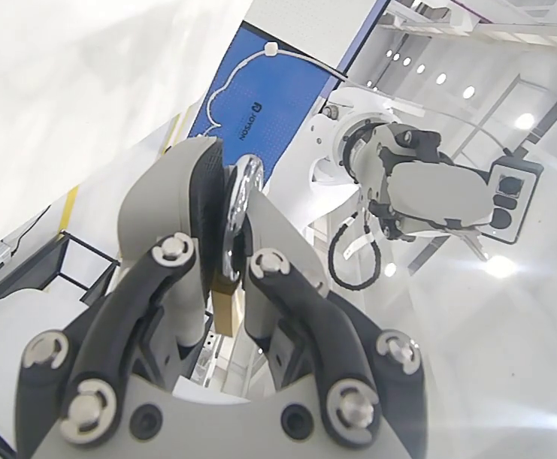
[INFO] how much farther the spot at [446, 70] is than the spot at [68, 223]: 583 cm
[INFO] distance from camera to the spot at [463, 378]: 648 cm
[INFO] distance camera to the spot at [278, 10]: 279 cm
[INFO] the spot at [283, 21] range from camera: 283 cm
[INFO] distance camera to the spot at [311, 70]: 301 cm
